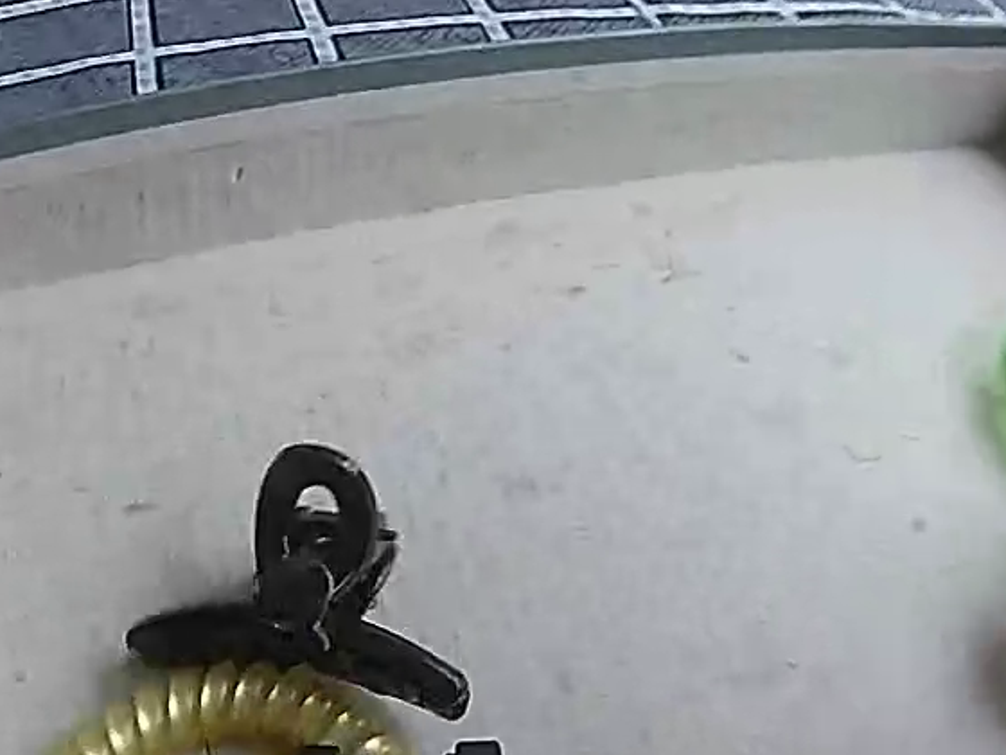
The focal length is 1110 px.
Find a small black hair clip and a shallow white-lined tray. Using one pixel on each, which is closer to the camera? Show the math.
Small black hair clip: at (315, 556), depth: about 13.7 cm
Shallow white-lined tray: at (654, 329), depth: about 18.8 cm
Compare the depths: 13.7 < 18.8
Answer: small black hair clip
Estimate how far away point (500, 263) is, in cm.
19.7
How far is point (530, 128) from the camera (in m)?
0.199
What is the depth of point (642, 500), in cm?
16.4
